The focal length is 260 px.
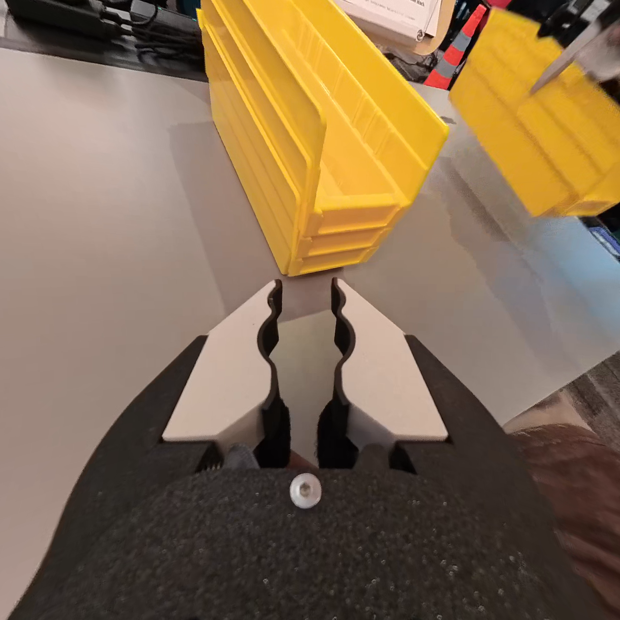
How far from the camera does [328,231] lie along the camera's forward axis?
0.201 metres

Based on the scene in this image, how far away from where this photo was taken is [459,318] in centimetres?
32.1

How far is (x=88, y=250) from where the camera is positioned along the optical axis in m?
0.223

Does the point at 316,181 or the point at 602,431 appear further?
the point at 602,431

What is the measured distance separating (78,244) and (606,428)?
1.899m

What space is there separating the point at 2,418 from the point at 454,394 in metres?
0.248

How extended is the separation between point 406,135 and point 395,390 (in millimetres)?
217

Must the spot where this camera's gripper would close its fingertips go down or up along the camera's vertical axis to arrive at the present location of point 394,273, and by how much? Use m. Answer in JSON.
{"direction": "up", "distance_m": 0.030}

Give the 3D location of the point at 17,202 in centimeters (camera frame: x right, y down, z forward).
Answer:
(-25.1, -9.2, 22.4)

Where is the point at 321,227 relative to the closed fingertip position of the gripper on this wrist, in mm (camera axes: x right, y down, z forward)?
(8, -49, 45)

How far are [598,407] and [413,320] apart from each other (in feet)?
5.279

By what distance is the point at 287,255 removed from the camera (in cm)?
22.9

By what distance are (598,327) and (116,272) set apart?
637 millimetres

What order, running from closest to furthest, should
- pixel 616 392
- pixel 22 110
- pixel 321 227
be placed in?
1. pixel 321 227
2. pixel 22 110
3. pixel 616 392

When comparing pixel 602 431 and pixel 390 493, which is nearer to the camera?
pixel 390 493

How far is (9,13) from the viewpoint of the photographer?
33.7 cm

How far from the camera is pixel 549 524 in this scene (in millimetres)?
49

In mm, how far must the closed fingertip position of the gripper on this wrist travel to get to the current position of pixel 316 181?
70

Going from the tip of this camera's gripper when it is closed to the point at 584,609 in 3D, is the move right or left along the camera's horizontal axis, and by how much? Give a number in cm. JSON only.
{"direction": "right", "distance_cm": 4.2}

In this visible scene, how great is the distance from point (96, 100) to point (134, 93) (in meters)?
0.048

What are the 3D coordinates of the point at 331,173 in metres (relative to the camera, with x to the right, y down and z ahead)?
(0.024, -0.152, 0.290)

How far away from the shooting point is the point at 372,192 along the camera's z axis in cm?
24.5

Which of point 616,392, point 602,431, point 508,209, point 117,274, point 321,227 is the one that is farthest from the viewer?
point 616,392

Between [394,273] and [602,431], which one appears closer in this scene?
[394,273]

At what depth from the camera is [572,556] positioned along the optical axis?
207 mm

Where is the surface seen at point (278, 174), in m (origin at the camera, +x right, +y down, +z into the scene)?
(-0.024, -0.102, 0.197)

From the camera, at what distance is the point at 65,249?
8.57 inches
